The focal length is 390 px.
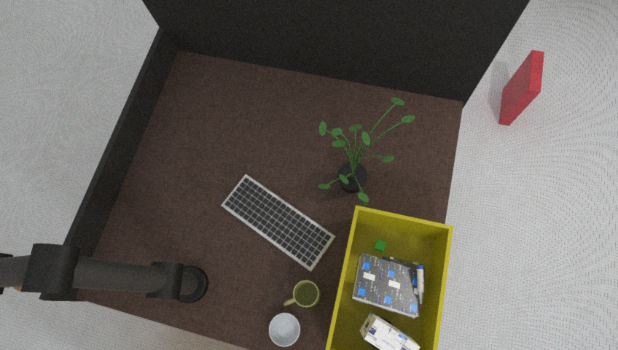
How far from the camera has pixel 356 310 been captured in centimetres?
113.0

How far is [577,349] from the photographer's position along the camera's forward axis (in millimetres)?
1672

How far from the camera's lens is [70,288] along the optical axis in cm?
75.4

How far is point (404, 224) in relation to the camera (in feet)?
3.589

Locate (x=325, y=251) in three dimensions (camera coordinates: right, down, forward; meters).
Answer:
(0.050, 0.235, 1.194)

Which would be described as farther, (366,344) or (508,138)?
(508,138)

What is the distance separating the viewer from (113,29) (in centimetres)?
241.7

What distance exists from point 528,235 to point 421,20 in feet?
4.277

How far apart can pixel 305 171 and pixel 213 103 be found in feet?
1.399

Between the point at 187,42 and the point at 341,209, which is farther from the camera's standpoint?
the point at 187,42

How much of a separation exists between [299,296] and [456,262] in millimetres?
982

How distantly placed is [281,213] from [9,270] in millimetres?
685

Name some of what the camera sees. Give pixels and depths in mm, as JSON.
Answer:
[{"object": "bowl", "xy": [284, 329], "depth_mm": 1127}, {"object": "book", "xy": [386, 286], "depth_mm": 1019}, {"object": "mug", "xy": [304, 294], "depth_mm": 1154}, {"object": "marker", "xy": [420, 283], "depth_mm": 1019}]

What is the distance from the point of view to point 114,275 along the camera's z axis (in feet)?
2.773

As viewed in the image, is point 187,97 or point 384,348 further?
point 187,97

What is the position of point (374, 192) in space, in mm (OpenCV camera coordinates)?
(208, 55, 1242)

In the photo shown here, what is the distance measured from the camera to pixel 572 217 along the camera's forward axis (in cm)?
184.9

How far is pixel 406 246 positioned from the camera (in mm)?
1177
